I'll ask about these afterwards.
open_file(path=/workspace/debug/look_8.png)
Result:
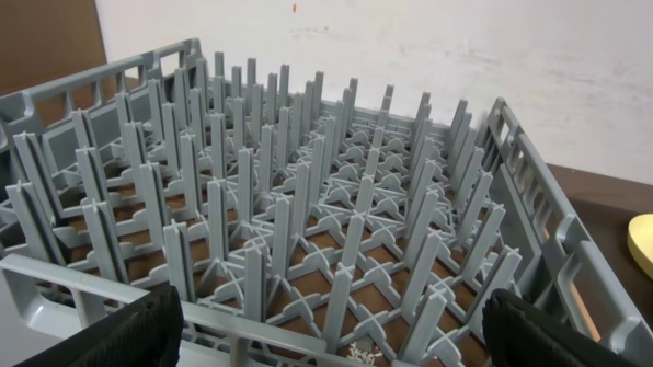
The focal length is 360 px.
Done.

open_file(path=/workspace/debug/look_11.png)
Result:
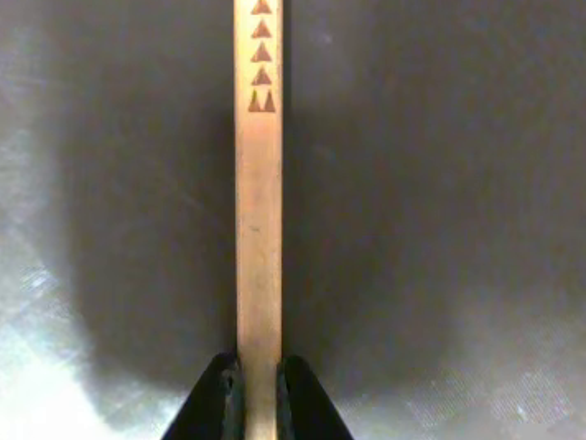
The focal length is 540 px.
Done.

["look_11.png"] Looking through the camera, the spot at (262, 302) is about 9 centimetres away.
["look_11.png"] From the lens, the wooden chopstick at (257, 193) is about 9 centimetres away.
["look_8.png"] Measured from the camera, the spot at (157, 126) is 46 centimetres away.
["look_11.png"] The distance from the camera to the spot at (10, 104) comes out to 8 centimetres.
